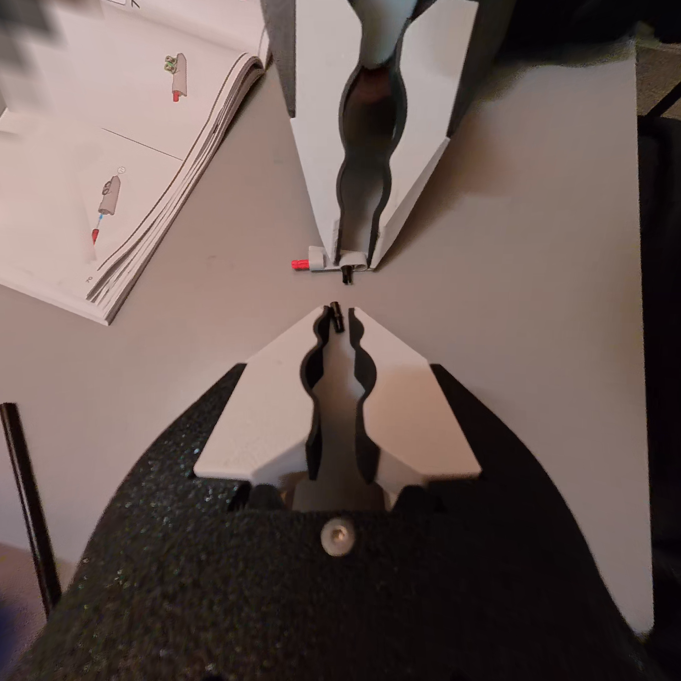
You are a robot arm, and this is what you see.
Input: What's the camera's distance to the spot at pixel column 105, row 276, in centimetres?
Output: 15.2 centimetres
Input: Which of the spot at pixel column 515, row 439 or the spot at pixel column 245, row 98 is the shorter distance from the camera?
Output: The spot at pixel column 515, row 439
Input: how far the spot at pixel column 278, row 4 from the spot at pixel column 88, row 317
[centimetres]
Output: 16.2 centimetres
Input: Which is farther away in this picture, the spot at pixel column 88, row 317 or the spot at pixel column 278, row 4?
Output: The spot at pixel column 88, row 317
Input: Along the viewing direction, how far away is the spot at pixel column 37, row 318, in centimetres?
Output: 14.9 centimetres
